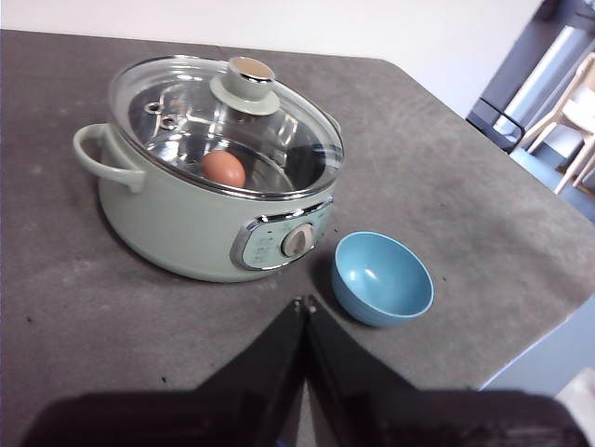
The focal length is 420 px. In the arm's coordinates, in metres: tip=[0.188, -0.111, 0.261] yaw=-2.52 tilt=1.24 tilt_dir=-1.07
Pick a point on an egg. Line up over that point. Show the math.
Egg: pixel (223, 169)
Going straight down, the gripper lands: below the picture
Offset right in the picture ≈ -0.037 m
Offset up in the picture ≈ 0.302 m
Picture right, in the arm's axes = (cos(yaw), sin(yaw)) = (cos(-2.52), sin(-2.52)) = (-0.813, -0.582)
Picture up, in the arm's axes = (-sin(yaw), cos(yaw)) = (0.582, -0.813)
Move = offset right * picture right + offset up * picture up = -0.037 * (-0.813, -0.582) + 0.302 * (0.582, -0.813) = (0.206, -0.224) m
Target = tip + move = (0.188, -0.111) + (0.206, -0.224) = (0.394, -0.335) m
Length of the move = sqrt(0.206^2 + (-0.224)^2) = 0.304 m
Lined up to begin with (within 0.02 m)? 0.304 >= 0.02, so no
